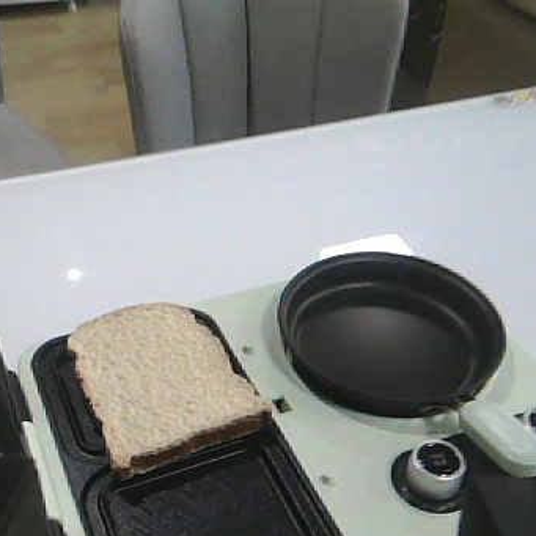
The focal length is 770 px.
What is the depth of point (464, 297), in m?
0.595
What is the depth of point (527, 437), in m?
0.458
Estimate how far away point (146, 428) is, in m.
0.479
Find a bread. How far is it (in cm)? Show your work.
Pixel: (168, 396)
Edges: (91, 405), (226, 354)
Apparent size = sqrt((226 - 91)**2 + (405 - 354)**2) = 144 px
Actual size ~ 9.8 cm
Depth = focal length * actual size / apparent size = 770 * 9.8 / 144 = 52.4 cm
